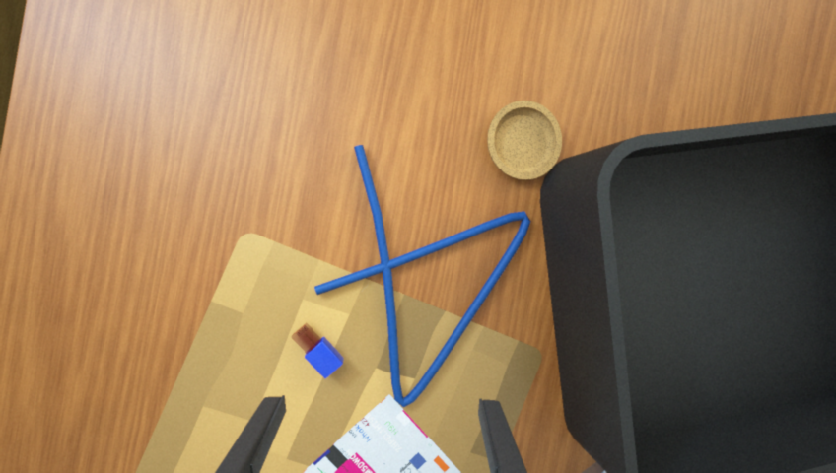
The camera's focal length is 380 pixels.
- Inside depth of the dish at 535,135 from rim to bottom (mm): 7
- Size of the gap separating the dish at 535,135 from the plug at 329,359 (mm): 166
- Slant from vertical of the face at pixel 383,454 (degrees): 90
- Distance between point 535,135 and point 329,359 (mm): 210
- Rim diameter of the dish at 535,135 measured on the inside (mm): 46
